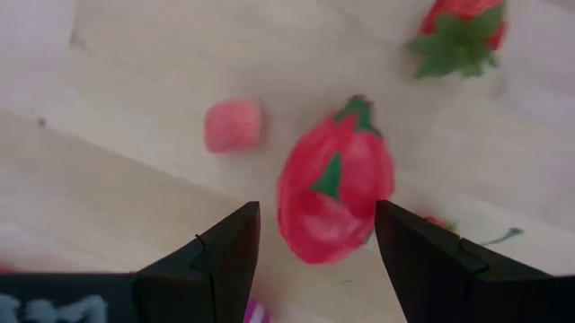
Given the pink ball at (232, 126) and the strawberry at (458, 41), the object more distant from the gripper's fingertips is the strawberry.
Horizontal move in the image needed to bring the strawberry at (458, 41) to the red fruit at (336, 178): left.
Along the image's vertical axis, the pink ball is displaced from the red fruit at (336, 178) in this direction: up.
